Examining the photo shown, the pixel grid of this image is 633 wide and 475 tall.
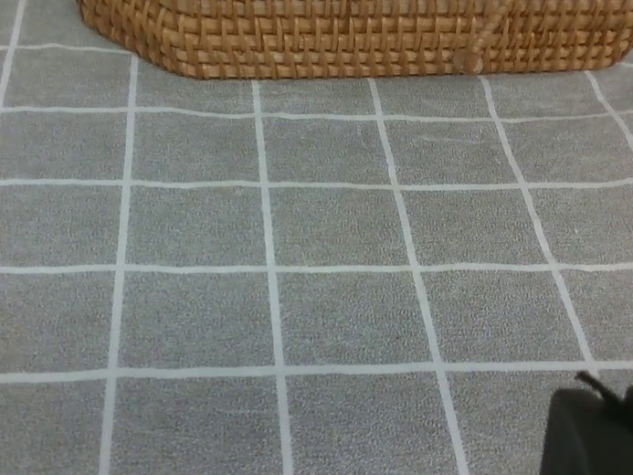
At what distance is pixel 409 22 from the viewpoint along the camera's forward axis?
1.054ft

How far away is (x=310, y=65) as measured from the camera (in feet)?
1.075

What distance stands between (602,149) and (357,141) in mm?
96

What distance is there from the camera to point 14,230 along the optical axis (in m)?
0.261

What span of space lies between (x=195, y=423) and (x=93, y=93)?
0.149 m

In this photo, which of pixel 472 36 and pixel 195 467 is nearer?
pixel 195 467

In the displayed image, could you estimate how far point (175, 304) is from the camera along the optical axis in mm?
248

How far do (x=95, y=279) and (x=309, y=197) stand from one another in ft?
0.261

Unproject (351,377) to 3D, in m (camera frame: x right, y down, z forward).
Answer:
(0.010, 0.040, 0.238)

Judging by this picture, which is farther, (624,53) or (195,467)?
(624,53)

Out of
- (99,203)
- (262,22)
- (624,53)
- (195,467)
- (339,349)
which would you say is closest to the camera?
(195,467)

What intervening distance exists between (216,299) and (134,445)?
0.054 metres

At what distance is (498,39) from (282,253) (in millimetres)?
138

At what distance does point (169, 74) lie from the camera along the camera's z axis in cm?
32.7

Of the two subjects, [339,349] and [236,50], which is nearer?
[339,349]

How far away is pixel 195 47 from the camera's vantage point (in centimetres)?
31.3

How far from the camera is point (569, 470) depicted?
103 millimetres

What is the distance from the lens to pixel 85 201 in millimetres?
273

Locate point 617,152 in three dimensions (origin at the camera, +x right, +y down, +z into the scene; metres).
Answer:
(0.117, -0.033, 0.325)

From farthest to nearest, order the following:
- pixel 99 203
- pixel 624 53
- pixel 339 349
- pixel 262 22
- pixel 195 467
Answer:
pixel 624 53
pixel 262 22
pixel 99 203
pixel 339 349
pixel 195 467

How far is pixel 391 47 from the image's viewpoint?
0.328 m

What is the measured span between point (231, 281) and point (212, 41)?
4.13 inches

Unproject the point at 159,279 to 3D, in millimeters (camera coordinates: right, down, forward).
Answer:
(-49, 13, 254)
